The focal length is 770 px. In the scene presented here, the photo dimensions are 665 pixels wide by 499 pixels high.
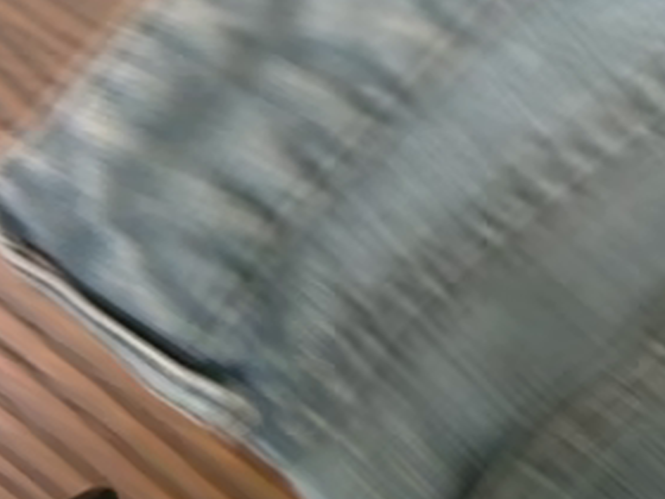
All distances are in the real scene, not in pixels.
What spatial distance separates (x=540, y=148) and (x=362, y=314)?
0.143 ft

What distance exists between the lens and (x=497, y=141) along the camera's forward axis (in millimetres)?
133

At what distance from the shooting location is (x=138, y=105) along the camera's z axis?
138 millimetres

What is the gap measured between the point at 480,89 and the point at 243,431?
7.5cm

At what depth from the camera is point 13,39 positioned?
13.8 cm

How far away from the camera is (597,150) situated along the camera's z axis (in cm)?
13.2

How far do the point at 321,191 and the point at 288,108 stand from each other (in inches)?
0.59

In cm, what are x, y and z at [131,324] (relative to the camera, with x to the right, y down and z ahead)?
(-3.3, 1.3, 14.1)

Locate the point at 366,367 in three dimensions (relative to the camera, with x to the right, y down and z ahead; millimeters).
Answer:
(7, 21, 142)

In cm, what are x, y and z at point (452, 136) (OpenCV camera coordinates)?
(2.1, -2.0, 13.4)

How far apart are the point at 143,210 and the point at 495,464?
7.8 cm

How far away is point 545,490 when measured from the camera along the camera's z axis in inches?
5.65

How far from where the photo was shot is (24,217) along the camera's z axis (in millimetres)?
142

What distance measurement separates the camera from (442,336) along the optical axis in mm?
140

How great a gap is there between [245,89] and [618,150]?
66mm

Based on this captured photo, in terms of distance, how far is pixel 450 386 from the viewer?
0.142 m

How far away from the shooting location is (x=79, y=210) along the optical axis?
14.1 cm

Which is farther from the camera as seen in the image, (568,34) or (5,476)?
(5,476)

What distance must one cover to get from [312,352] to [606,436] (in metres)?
0.058
